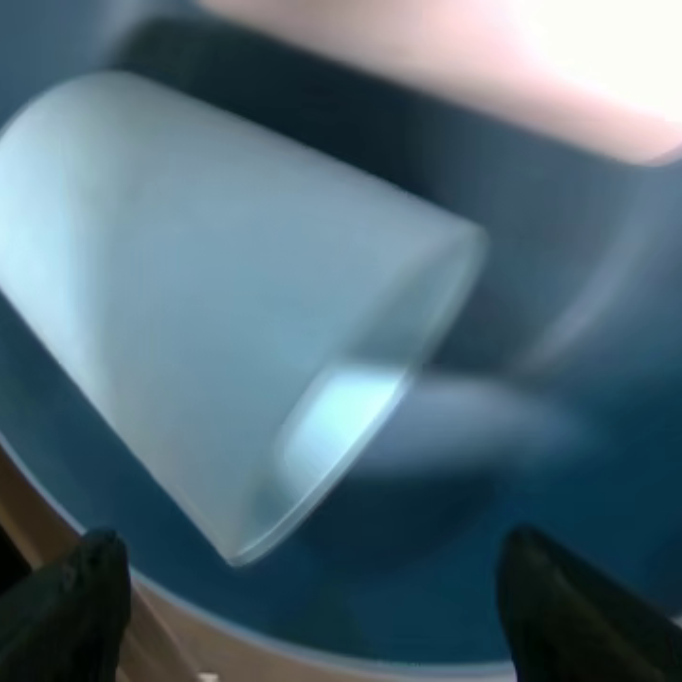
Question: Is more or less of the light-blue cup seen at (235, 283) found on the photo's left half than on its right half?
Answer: More

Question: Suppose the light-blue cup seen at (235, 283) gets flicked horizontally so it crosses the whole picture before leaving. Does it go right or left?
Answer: Right

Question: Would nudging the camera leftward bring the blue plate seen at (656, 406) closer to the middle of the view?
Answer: No

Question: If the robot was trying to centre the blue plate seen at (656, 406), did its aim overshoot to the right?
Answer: No

